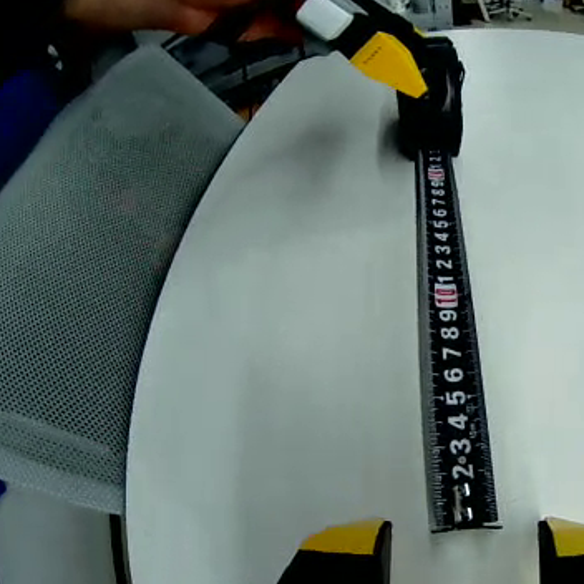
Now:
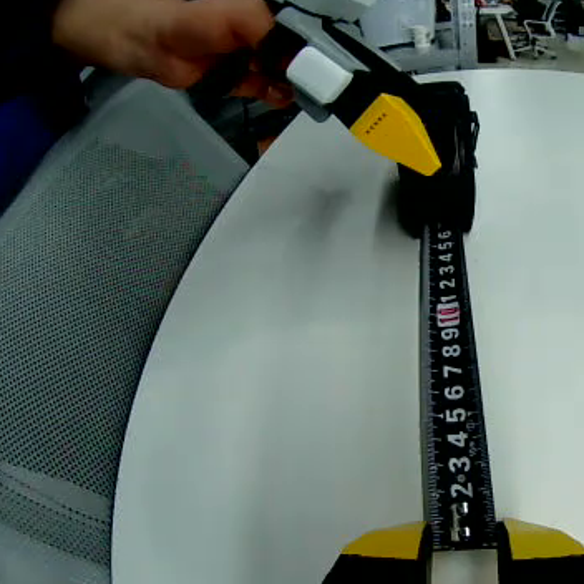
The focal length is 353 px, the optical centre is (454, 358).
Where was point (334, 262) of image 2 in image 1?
[341, 185]
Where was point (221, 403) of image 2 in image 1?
[243, 304]
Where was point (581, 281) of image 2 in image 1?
[554, 189]
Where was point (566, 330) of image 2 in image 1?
[544, 223]
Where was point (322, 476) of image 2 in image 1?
[343, 344]
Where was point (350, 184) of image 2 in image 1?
[348, 127]
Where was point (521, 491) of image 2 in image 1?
[517, 340]
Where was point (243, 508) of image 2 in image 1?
[267, 387]
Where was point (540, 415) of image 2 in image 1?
[526, 283]
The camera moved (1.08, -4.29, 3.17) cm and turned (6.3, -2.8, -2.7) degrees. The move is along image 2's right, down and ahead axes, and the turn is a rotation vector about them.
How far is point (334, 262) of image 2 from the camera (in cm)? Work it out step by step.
In image 1: (341, 185)
Lens distortion: too large to triangulate
Depth by eye ~ 20.9 cm
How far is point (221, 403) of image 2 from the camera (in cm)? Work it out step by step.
In image 1: (243, 304)
Lens distortion: too large to triangulate
Depth by eye ~ 16.4 cm
